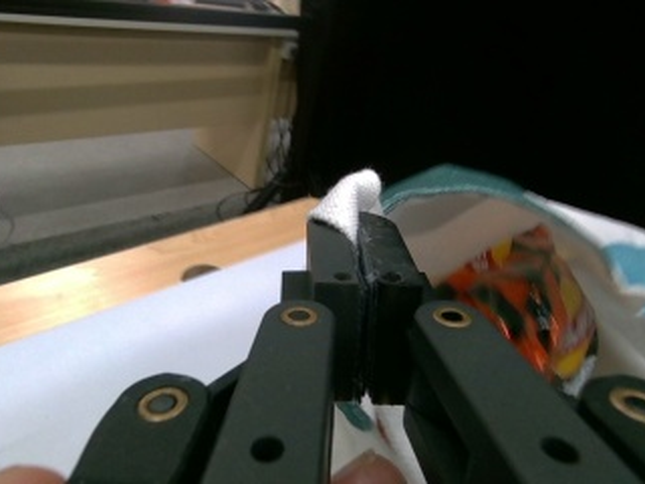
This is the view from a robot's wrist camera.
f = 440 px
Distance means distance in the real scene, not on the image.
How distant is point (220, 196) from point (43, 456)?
66.7 inches

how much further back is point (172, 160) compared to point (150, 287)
65.6 inches more distance.

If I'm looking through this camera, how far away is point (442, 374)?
Roughly 2.5 inches.

